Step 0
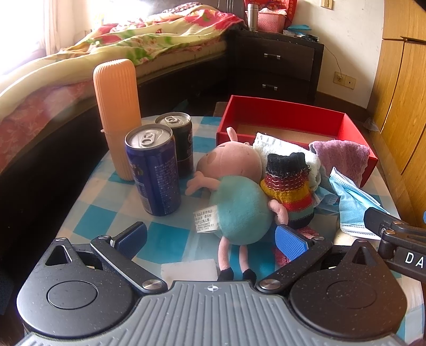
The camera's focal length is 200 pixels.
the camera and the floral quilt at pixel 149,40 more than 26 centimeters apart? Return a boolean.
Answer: true
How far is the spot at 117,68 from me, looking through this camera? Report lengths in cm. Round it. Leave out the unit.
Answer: 19
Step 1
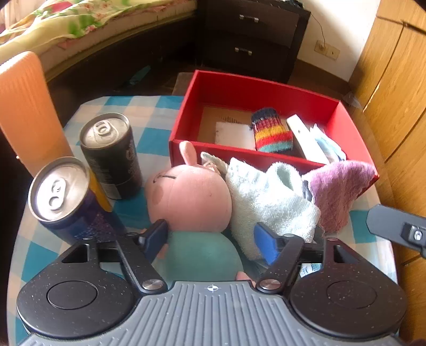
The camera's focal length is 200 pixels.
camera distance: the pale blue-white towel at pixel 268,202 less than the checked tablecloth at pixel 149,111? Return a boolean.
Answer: true
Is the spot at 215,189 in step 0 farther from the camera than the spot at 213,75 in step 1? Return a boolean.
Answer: false
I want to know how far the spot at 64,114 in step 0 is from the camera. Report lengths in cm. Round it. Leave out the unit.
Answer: 36
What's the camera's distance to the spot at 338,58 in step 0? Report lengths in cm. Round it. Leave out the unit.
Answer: 97
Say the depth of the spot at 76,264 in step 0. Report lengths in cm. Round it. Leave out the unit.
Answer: 6
